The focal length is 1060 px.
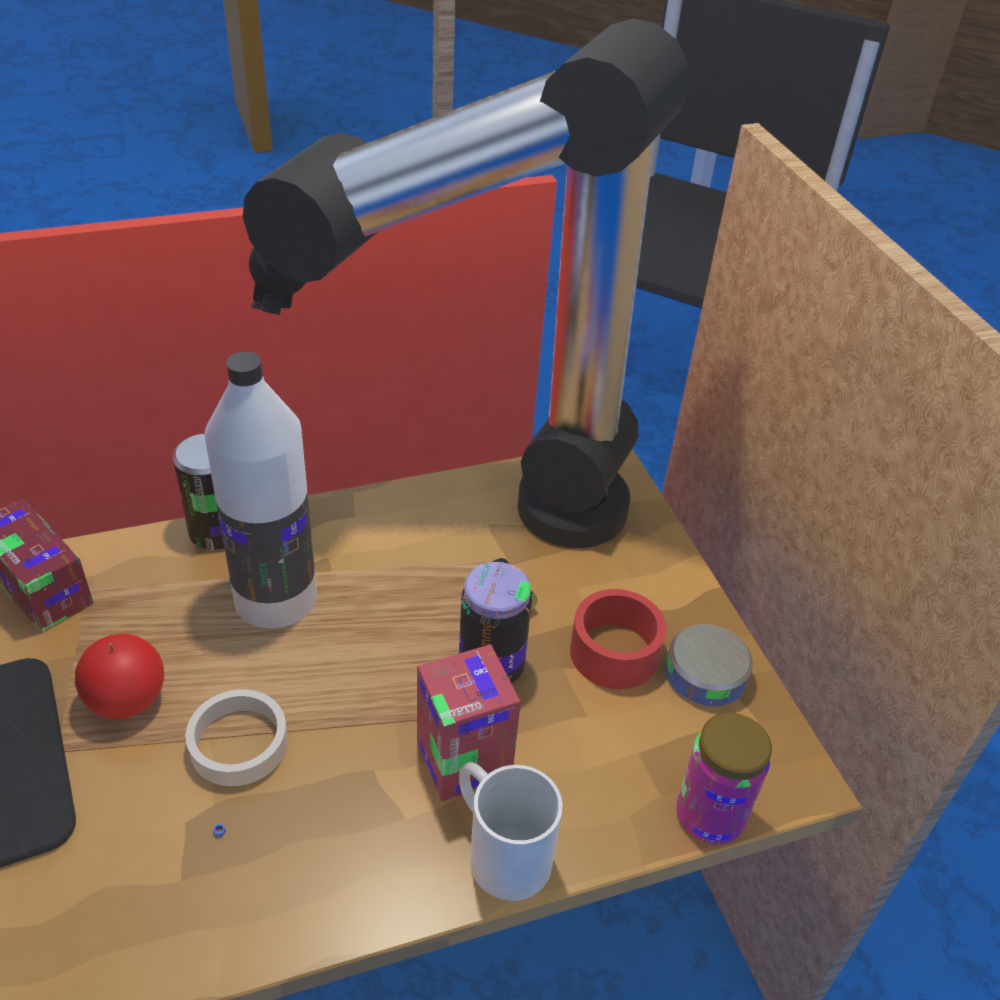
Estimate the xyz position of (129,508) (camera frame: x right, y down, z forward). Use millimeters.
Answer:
(-565, 13, 1615)

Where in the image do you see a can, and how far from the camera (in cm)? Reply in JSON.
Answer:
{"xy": [708, 665], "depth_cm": 106.5}

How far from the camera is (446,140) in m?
0.925

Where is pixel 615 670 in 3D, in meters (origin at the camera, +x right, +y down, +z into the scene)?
(0.116, 0.171, 1.060)

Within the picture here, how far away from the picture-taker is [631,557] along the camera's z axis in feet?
3.997

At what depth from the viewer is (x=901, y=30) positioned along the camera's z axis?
3.331 m

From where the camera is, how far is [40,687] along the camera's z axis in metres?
1.033

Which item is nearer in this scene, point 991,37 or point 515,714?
point 515,714

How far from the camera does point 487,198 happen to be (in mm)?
1455

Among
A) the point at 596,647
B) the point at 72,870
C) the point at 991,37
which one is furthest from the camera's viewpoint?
the point at 991,37

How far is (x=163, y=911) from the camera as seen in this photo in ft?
2.913

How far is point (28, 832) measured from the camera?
92.2 centimetres

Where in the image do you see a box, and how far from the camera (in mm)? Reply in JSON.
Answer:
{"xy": [39, 568], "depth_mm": 1062}

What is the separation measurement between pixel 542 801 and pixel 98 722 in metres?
0.437

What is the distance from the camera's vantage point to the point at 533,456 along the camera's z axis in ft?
3.827

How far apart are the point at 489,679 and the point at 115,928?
1.213 ft

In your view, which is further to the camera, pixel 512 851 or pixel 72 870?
pixel 72 870

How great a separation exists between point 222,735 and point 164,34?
3.621 m

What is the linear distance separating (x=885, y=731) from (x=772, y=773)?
5.71 inches
